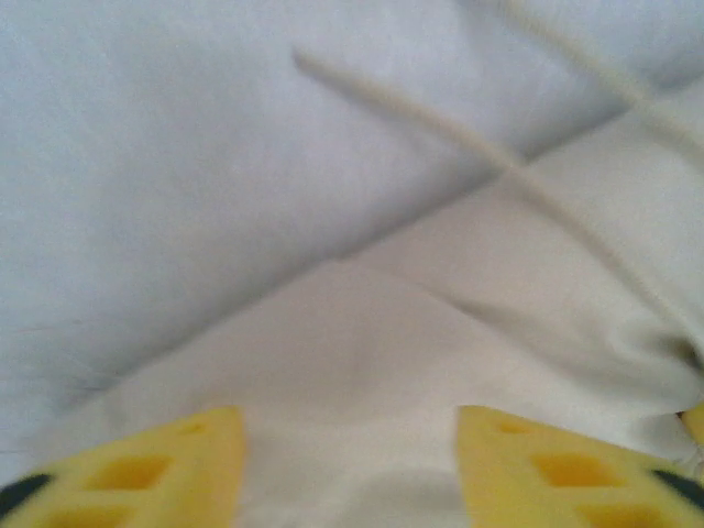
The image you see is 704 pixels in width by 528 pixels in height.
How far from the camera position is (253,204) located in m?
0.122

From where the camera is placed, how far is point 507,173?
14.4cm

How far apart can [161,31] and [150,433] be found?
0.294ft

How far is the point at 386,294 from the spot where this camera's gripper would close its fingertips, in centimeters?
5.4

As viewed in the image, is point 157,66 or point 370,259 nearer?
point 157,66

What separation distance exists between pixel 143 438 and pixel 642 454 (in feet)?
0.272

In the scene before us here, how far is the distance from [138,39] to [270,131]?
0.121ft

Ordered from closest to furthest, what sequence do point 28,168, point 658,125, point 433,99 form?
point 28,168 < point 433,99 < point 658,125

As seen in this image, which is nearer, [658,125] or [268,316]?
[268,316]

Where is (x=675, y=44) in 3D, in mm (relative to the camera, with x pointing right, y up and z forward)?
(114, 76, 147)

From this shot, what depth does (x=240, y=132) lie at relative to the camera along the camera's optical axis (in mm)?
114

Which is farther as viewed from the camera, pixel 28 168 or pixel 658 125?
pixel 658 125

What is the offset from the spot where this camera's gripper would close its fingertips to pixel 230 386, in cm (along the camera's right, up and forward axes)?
(-3.5, -0.1, 3.4)

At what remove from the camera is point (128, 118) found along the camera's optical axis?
10.5 centimetres

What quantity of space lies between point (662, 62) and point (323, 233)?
132 mm

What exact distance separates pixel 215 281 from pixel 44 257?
0.043 m

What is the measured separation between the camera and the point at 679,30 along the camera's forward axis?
14.6 centimetres

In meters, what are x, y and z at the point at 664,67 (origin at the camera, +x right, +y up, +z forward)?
(0.112, 0.069, 0.149)

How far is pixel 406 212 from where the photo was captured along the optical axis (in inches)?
5.42

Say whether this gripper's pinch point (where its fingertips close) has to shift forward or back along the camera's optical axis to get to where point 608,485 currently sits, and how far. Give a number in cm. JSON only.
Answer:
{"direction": "back", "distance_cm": 3.2}

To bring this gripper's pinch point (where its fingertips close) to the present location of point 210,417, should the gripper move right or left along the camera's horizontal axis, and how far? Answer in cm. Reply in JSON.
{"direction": "left", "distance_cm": 2.7}

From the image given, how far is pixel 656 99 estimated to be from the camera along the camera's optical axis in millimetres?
152

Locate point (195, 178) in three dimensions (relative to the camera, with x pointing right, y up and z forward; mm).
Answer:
(-40, 23, 115)

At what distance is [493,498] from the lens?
7.2 cm

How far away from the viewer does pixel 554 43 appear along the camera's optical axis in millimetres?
133

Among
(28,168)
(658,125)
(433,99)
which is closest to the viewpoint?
(28,168)

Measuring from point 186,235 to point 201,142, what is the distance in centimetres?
2.6
